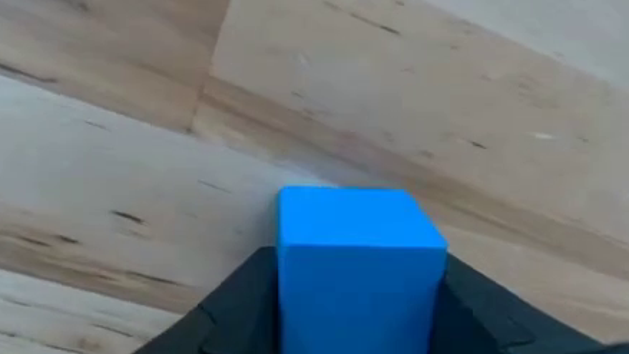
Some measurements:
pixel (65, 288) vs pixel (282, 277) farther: pixel (65, 288)
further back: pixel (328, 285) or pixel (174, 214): pixel (174, 214)
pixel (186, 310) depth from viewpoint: 11.6 cm
